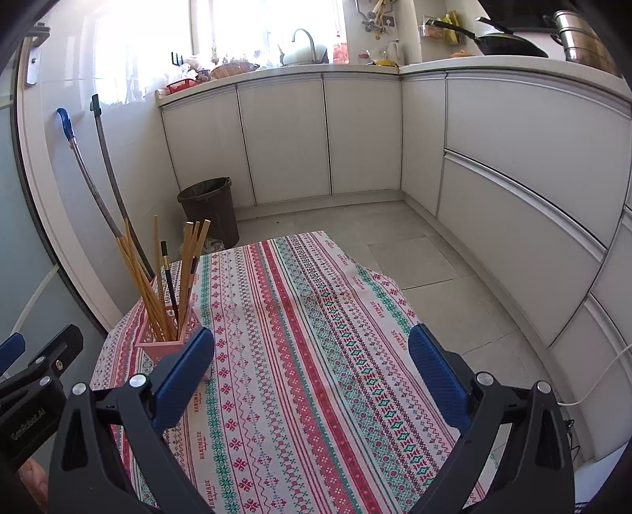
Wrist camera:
[request] Need depth of point (418, 166) from the camera.
[reply] roughly 1022 millimetres
[request] What distance separates point (313, 186) from the camera?
[reply] roughly 1221 millimetres
[request] Compare the depth of point (226, 284) and point (149, 316); which is closer to the camera?
[reply] point (149, 316)
[request] distance from camera to point (277, 397)?
[reply] roughly 282 millimetres
[request] Of point (451, 161) and point (339, 129), which sits deeper in the scene?
[reply] point (339, 129)
[request] how far between point (313, 186) and point (149, 316)
[reply] roughly 1076 millimetres
